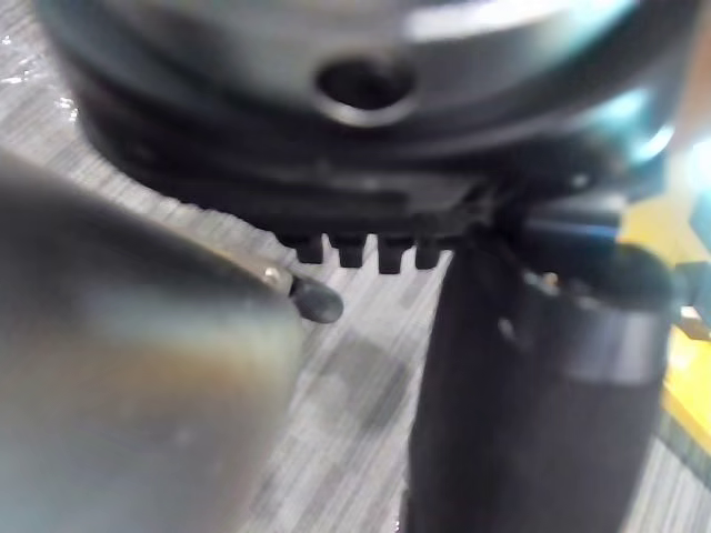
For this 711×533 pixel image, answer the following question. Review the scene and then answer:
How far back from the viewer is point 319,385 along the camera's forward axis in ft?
1.949

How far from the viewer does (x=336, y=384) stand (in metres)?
0.604

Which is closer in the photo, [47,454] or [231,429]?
[47,454]

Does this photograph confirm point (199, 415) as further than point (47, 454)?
Yes

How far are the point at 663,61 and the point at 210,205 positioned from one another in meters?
0.077

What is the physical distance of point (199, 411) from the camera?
69 mm

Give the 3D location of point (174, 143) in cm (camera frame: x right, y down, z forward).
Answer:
(-3.1, -2.2, 5.2)

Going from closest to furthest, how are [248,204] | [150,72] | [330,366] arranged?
[150,72] → [248,204] → [330,366]

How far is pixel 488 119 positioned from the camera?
0.157 feet

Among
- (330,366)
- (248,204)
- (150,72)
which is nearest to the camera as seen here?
(150,72)

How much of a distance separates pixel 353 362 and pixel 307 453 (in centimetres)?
17.7

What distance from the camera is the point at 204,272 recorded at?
3.06 inches

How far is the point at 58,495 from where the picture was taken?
0.048 meters

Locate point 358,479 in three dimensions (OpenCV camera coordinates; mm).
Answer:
(-23, 365, 622)

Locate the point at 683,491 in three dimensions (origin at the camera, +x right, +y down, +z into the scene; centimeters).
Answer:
(69.7, 46.0, 71.8)

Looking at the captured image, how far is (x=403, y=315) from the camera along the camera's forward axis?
2.142 ft

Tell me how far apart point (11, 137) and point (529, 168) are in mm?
765

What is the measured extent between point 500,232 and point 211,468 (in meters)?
0.078

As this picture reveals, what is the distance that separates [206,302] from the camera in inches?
2.93

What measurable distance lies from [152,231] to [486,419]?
0.075 metres

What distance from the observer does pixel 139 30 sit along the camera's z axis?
1.64 inches

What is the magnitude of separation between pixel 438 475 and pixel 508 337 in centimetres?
2.8
